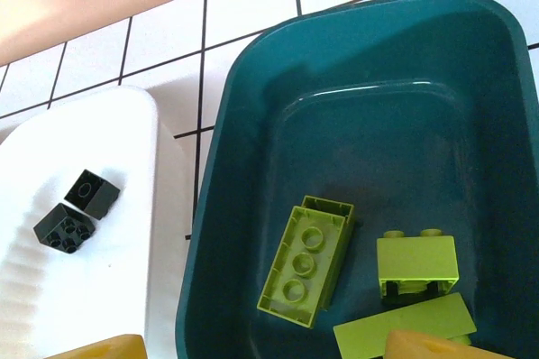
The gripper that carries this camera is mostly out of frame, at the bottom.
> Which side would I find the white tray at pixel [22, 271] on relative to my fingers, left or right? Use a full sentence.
To center on the white tray at pixel [22, 271], the arm must translate left.
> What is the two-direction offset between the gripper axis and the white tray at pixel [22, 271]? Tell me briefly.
Shift 19.7 cm left and 9.6 cm down.
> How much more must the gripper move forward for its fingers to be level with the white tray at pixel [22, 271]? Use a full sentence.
Along the gripper's pointing direction, the white tray at pixel [22, 271] lies ahead of the fingertips by 17.4 cm.
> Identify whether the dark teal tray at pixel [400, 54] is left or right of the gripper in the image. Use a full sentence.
To line up with the dark teal tray at pixel [400, 54], the gripper must shift right.
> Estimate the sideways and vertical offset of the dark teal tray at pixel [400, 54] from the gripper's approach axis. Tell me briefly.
Move 9.5 cm right and 6.6 cm up.
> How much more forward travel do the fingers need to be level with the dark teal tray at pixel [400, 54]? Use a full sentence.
The gripper's remaining advance to be level with the dark teal tray at pixel [400, 54] is 19.5 cm.
